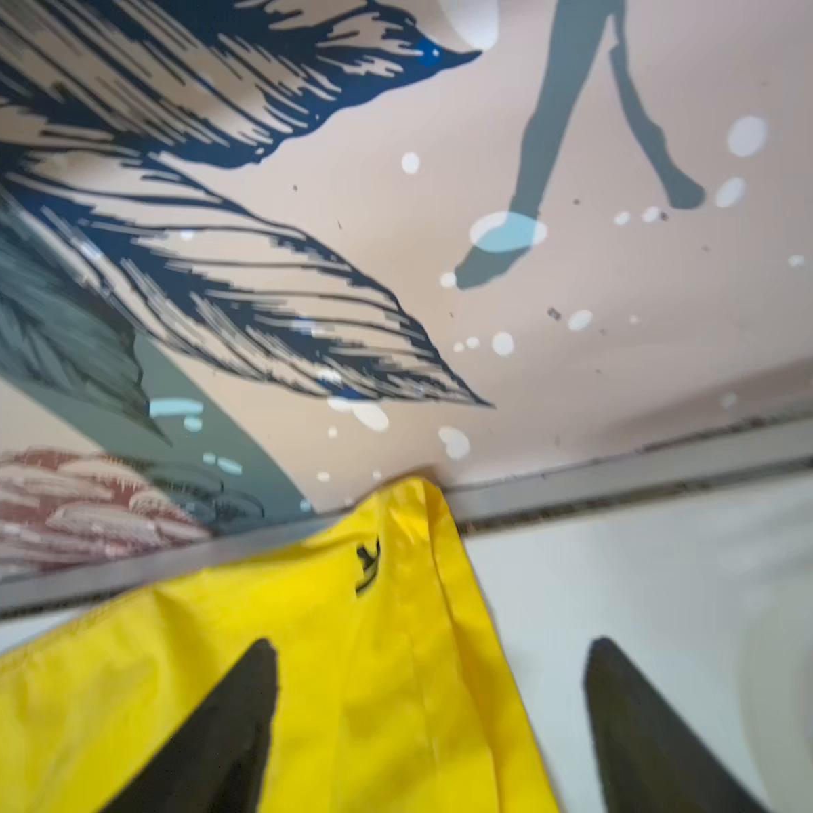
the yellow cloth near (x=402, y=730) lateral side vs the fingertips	Left
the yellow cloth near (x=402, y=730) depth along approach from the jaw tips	64 mm
